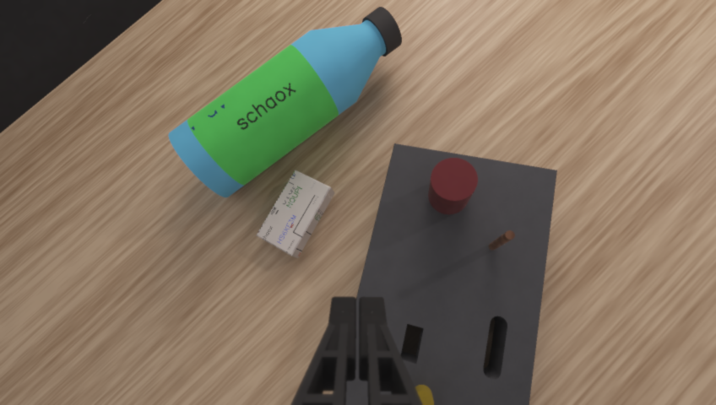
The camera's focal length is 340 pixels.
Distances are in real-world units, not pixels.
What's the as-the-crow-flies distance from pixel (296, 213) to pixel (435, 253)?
3.8 in
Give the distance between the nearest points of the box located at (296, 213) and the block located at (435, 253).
1.5 in
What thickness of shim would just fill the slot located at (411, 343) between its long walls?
0.4 in
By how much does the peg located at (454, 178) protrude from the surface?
1.2 in
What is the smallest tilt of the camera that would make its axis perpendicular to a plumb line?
72 degrees
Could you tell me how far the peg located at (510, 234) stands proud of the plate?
1.4 in
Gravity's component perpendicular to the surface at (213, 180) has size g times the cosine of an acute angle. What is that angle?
62 degrees
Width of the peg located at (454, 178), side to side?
0.9 in
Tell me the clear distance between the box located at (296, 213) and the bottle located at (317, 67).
0.5 in
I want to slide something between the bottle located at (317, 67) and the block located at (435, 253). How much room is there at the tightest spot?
1.8 in
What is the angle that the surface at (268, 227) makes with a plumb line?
90 degrees
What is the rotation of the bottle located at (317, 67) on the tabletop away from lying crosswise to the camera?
36 degrees
